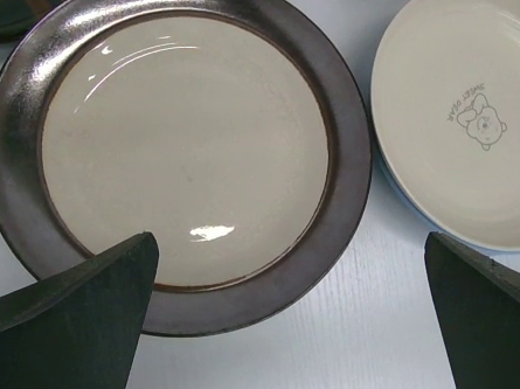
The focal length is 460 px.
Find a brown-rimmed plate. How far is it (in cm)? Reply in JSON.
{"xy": [177, 104], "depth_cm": 29.2}
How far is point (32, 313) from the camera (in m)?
0.082
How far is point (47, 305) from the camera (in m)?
0.086
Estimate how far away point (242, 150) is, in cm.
29.6
